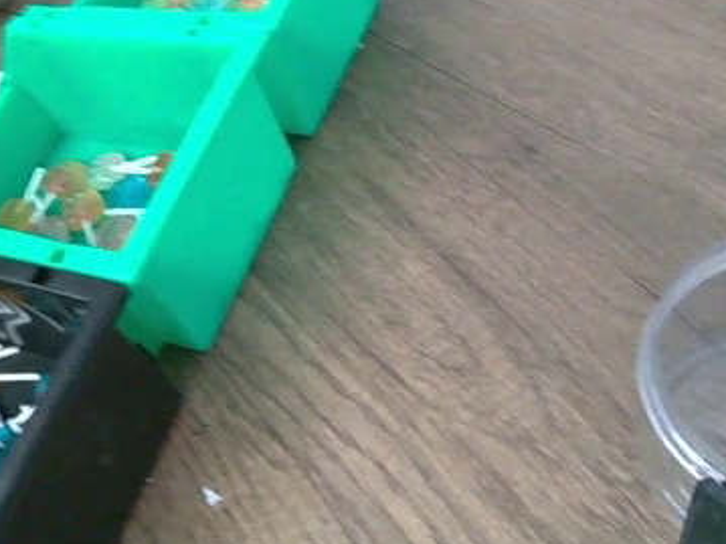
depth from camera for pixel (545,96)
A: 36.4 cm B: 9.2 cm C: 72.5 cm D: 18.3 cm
A: 36.4 cm
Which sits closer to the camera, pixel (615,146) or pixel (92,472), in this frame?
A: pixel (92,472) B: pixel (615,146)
A: pixel (92,472)
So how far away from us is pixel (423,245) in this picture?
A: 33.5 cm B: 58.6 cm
A: 33.5 cm
